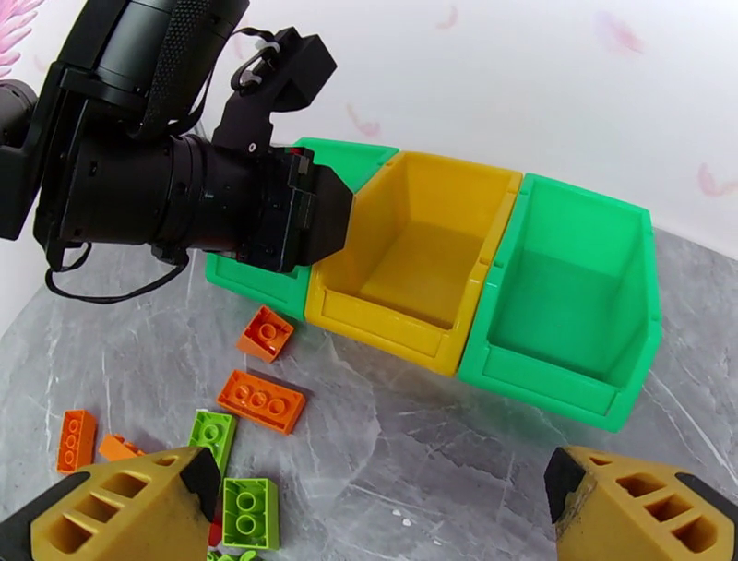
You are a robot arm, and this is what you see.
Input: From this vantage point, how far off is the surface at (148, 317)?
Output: around 35.1 centimetres
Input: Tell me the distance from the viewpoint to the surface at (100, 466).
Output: around 6.3 centimetres
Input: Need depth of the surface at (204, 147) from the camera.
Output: around 16.2 centimetres
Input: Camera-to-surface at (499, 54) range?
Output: around 36.2 centimetres
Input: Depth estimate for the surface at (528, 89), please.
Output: around 37.3 centimetres
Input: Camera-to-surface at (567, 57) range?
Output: around 32.3 centimetres
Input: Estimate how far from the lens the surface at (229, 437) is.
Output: around 24.6 centimetres
